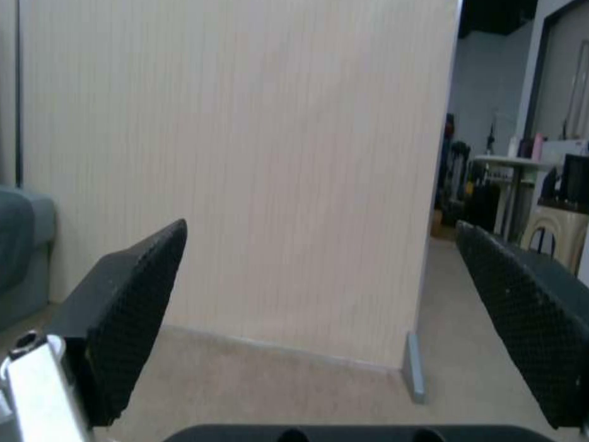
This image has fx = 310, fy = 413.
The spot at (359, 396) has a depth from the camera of 91.0cm.
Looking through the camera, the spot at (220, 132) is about 97.0cm away.
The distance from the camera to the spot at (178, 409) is 74.7cm.
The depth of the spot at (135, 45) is 94.5cm.
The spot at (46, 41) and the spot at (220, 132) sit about 57.8cm from each other.
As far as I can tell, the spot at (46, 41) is 95.4cm from the camera.
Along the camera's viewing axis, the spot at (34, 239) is 91.2cm out.
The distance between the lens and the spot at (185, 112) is 96.6cm.
